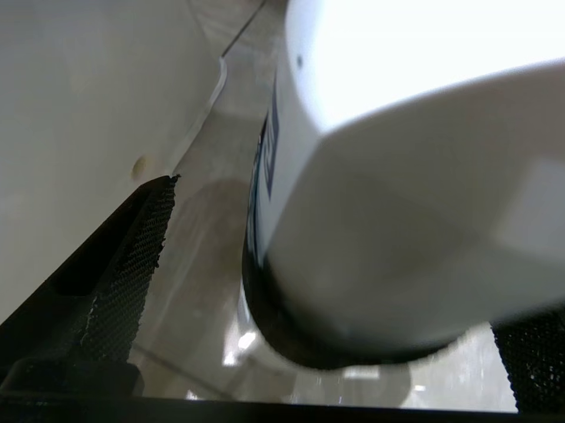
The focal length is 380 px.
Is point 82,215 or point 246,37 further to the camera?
point 246,37

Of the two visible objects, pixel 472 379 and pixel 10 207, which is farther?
pixel 472 379

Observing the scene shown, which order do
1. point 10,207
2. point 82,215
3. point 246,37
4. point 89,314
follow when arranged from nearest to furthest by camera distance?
point 89,314 < point 10,207 < point 82,215 < point 246,37

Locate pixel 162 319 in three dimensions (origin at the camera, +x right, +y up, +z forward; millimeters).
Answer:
(-78, -70, 241)

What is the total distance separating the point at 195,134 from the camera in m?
0.305

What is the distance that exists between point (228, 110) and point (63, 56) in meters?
0.163

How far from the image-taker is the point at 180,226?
10.54 inches

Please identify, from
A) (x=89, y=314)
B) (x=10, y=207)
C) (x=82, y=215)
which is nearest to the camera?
(x=89, y=314)

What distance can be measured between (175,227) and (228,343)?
0.292ft

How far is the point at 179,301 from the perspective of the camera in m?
0.247

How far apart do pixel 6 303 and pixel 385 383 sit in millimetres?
224

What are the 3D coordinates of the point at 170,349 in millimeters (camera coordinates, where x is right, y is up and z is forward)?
(-71, -86, 234)

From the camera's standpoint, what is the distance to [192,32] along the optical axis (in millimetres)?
263

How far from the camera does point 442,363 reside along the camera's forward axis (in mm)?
248

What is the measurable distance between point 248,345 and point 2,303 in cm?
13.9

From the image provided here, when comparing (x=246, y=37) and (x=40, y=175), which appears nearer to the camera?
(x=40, y=175)

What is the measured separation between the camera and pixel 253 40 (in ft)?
1.161

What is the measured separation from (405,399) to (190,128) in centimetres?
25.0

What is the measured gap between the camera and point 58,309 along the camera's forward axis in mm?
68

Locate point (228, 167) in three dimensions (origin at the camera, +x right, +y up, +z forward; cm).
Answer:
(-4.3, 3.5, 29.2)

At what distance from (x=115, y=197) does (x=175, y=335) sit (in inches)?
3.89

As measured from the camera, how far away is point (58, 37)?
0.157 m

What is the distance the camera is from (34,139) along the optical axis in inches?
6.59
